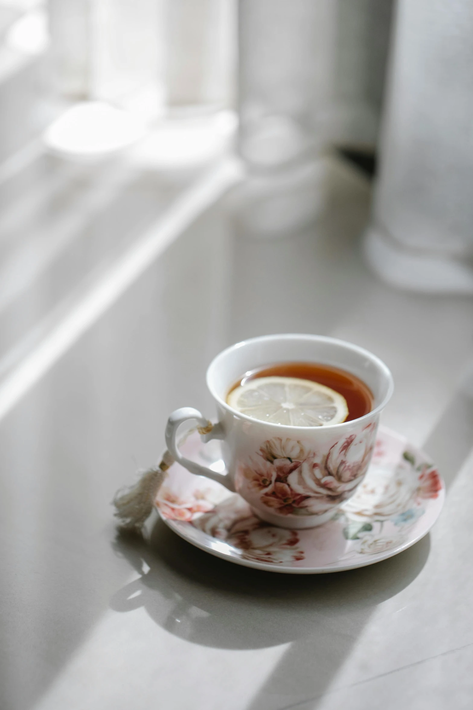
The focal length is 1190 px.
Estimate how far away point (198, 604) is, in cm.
57.0
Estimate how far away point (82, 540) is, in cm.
61.5
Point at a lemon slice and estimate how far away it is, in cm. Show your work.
Pixel: (289, 401)
Opposite edges: (228, 395), (347, 408)
Apparent size = sqrt((347 - 228)^2 + (408 - 395)^2) = 120 px
Physical size: about 6.0 cm
Distance from the camera = focal length * physical size / apparent size = 1190 * 6.0 / 120 = 59.5 cm
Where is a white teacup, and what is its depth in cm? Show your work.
Pixel: (289, 451)
Opposite edges: (221, 483), (383, 363)
Apparent size = sqrt((383 - 221)^2 + (483 - 363)^2) = 202 px
Physical size: about 9.8 cm
Distance from the camera = focal length * physical size / apparent size = 1190 * 9.8 / 202 = 57.7 cm
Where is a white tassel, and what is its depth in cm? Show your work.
Pixel: (140, 496)
Opposite edges: (120, 527), (169, 453)
Apparent size = sqrt((169 - 120)^2 + (527 - 453)^2) = 89 px
Physical size: about 4.5 cm
Distance from the camera = focal length * physical size / apparent size = 1190 * 4.5 / 89 = 60.2 cm
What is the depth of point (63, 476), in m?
0.666
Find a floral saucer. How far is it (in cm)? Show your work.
Pixel: (324, 546)
Opposite edges: (162, 518), (441, 508)
Apparent size = sqrt((441 - 162)^2 + (518 - 508)^2) = 279 px
Physical size: about 14.1 cm
Distance from the camera = focal length * physical size / apparent size = 1190 * 14.1 / 279 = 60.1 cm
